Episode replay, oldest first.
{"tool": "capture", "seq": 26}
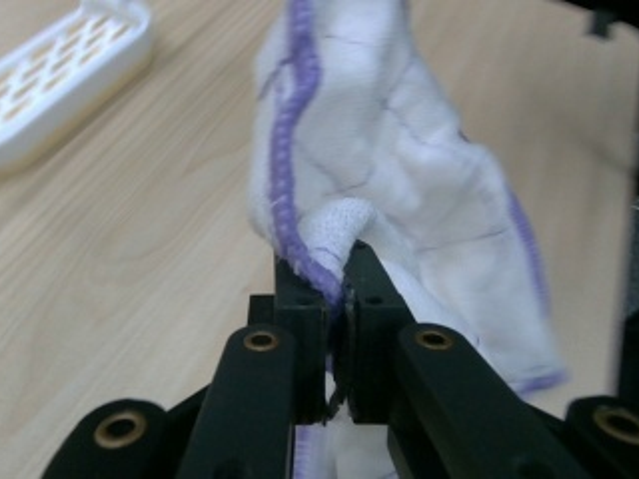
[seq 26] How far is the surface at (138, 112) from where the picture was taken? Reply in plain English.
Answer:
Relative to the camera, the surface at (138, 112) sits at a depth of 277 mm.
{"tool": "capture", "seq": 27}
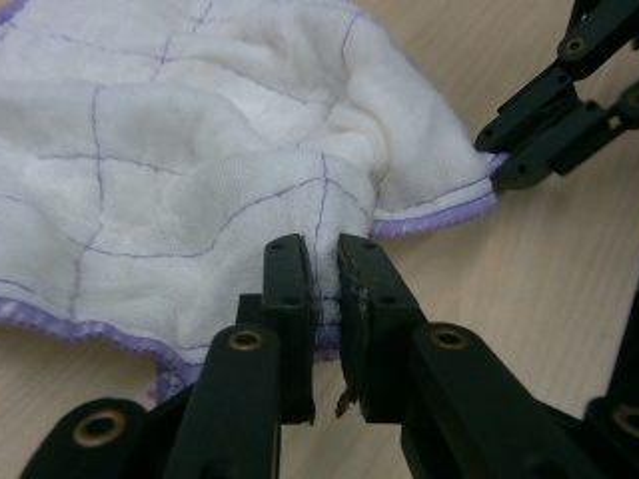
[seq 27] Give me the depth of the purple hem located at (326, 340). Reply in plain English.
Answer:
The camera is separated from the purple hem located at (326, 340) by 93 mm.
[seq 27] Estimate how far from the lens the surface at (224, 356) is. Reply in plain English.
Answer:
In camera coordinates, the surface at (224, 356) has a depth of 64 mm.
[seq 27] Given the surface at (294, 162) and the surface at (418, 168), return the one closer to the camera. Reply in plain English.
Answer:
Of the surface at (294, 162) and the surface at (418, 168), the one in front from the camera's view is the surface at (294, 162).
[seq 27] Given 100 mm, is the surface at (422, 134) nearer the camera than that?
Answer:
no
